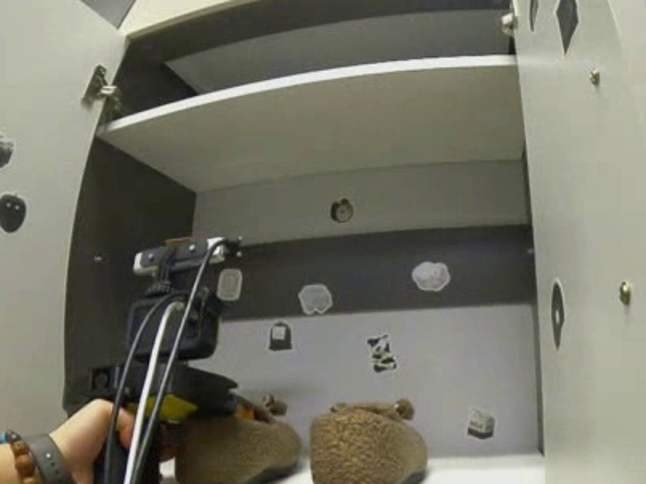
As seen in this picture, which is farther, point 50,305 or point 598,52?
point 50,305

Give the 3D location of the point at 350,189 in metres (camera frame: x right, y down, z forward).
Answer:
(0.036, -0.086, 0.739)

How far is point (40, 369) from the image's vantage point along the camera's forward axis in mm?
414

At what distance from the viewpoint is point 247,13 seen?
1.786 feet

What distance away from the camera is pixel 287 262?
74.0 centimetres

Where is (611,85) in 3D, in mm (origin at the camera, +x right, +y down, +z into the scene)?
(87, -64, 142)

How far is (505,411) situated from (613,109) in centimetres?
56.8

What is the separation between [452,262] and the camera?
67.3 cm

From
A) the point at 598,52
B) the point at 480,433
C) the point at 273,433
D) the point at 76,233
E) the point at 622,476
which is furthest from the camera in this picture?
the point at 480,433

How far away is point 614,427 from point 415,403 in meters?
0.53

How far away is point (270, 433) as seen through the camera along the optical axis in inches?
15.80

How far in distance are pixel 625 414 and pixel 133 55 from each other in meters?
0.65

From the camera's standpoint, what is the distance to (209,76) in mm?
682

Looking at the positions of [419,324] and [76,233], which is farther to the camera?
[419,324]

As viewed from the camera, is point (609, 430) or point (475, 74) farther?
point (475, 74)

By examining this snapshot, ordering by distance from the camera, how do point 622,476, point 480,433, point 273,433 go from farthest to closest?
point 480,433
point 273,433
point 622,476

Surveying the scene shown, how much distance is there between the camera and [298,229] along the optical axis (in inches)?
29.35

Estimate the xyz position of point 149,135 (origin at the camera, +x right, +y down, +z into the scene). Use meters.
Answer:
(-0.202, -0.145, 0.551)

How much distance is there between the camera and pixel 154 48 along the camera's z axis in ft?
1.94

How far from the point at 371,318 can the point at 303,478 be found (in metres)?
0.30

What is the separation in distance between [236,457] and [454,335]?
0.38 meters

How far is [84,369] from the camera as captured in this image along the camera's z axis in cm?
47.8

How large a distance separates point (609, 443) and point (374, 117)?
0.48 metres
